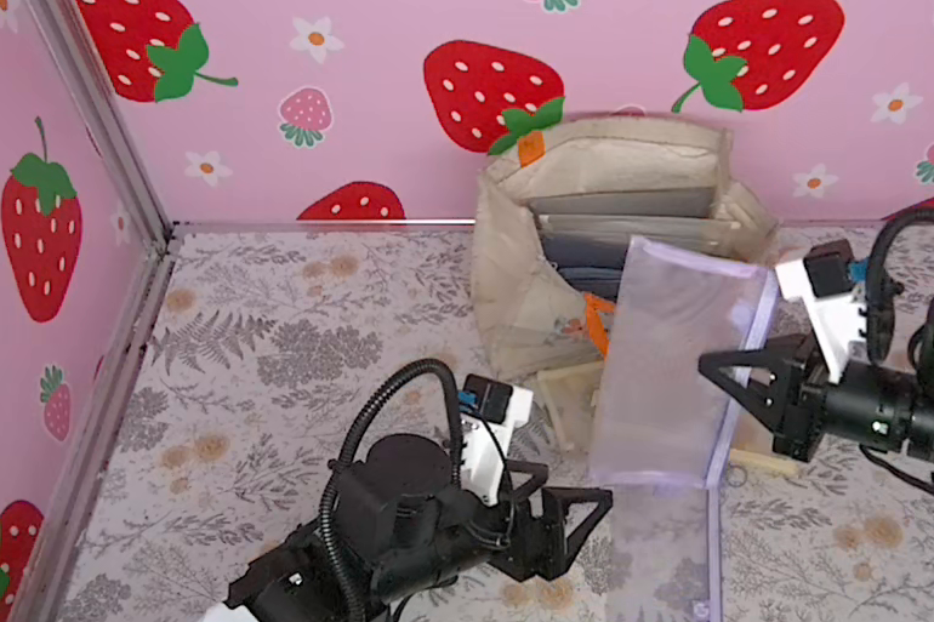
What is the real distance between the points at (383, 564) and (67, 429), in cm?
66.2
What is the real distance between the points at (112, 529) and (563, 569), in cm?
56.3
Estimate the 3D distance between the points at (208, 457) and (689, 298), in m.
0.63
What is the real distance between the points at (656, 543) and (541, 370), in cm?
25.3
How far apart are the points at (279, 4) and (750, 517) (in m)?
0.79
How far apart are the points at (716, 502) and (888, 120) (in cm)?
55.6
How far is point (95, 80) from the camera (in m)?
1.06
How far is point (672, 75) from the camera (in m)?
1.10
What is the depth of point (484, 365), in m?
1.09
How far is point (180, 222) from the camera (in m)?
1.28
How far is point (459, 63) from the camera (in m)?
1.09
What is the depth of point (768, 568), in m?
0.93
